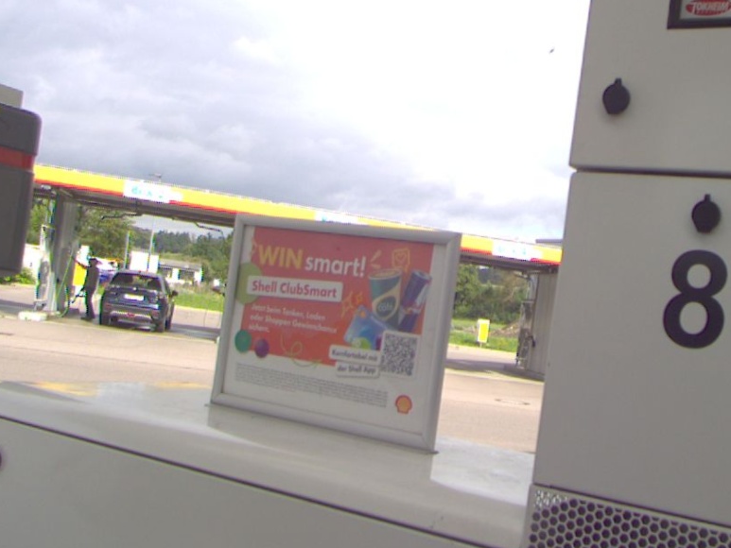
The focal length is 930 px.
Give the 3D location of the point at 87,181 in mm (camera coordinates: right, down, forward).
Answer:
(-6845, -2189, 24174)

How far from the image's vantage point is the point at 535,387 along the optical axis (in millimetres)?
24341

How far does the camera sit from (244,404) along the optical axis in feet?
46.4

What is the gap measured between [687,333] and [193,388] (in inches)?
614

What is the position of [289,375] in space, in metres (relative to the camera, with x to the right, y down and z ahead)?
(-1.47, 1.99, 18.92)

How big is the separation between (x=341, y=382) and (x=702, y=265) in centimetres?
1187

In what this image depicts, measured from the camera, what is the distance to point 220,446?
9.04 m

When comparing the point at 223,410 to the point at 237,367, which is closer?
the point at 223,410

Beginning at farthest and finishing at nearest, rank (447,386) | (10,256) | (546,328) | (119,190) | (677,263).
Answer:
(546,328) > (677,263) > (119,190) > (447,386) > (10,256)

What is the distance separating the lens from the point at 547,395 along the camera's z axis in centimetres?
2293

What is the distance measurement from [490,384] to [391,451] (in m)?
12.7

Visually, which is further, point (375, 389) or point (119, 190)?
point (119, 190)

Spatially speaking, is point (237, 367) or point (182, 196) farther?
point (182, 196)

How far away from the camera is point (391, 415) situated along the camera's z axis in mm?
15165

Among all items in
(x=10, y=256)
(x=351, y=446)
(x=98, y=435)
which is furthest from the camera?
(x=351, y=446)

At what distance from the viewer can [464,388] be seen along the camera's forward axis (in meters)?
22.0

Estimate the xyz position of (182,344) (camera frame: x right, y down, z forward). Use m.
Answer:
(-4.36, 1.66, 23.08)

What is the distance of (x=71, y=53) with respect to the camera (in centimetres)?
215

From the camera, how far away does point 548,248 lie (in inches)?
1011

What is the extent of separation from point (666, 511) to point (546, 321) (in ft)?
65.6

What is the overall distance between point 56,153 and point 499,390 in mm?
21063

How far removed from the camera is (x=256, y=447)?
9.12 m

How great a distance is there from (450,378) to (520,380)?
3101 mm
